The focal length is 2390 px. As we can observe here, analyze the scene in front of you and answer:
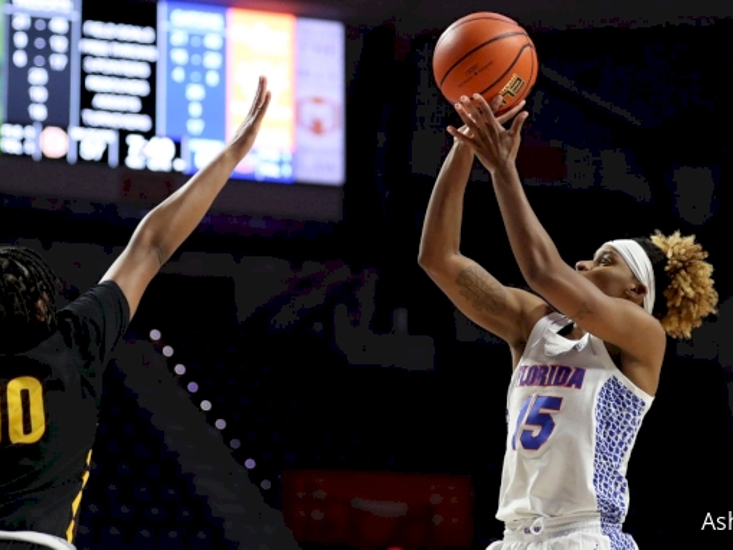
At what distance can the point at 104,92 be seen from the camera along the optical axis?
47.7ft

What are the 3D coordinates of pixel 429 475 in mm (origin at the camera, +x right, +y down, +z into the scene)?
(394, 1249, 14881)

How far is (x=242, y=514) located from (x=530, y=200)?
355cm

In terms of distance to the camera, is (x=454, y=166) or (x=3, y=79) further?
(x=3, y=79)

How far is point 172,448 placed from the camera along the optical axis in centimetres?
1477

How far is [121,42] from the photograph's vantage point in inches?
579

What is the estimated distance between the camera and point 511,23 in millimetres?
7569

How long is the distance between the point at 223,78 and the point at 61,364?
35.3ft

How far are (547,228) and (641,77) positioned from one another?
1384 millimetres

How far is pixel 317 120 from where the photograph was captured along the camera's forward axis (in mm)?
15333

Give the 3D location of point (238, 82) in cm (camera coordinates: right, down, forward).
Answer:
(-81, -121, 1505)

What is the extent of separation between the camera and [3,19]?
14.4 meters

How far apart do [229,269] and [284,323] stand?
54 centimetres

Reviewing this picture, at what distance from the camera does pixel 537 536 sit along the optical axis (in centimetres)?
651

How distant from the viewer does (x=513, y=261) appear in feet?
54.8

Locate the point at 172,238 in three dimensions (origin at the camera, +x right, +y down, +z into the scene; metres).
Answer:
(-0.42, -0.08, 5.12)

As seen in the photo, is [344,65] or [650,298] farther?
[344,65]

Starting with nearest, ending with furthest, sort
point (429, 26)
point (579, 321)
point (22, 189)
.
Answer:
1. point (579, 321)
2. point (22, 189)
3. point (429, 26)

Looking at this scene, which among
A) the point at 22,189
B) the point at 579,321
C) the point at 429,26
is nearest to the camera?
the point at 579,321

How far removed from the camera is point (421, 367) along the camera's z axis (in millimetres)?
15975

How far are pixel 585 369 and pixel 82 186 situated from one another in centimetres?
792

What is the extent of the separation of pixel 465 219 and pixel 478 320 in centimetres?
931

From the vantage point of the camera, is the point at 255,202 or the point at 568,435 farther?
the point at 255,202
